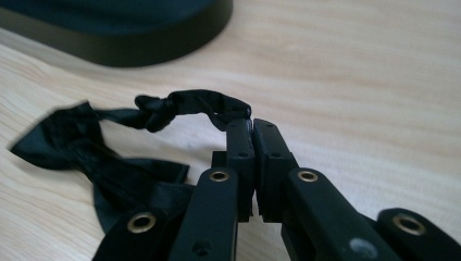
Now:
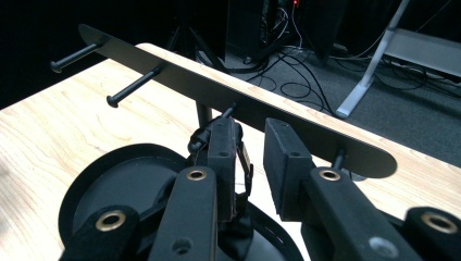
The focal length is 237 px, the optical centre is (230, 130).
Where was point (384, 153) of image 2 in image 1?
moved
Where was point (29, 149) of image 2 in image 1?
out of view
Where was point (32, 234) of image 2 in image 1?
out of view
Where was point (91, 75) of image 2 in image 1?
out of view
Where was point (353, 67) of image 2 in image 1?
out of view
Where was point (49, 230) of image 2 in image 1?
out of view
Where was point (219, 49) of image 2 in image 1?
out of view
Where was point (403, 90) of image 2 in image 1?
out of view
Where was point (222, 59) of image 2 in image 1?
out of view
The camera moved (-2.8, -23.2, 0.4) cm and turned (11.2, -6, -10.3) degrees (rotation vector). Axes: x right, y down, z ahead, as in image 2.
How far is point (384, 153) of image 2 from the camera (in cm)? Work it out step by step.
Match in image 1: it moved, so can't triangulate
Depth ≈ 11.3 cm
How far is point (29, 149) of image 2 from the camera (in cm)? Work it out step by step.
Match in image 1: out of view, so can't triangulate
Depth ≈ 36.2 cm
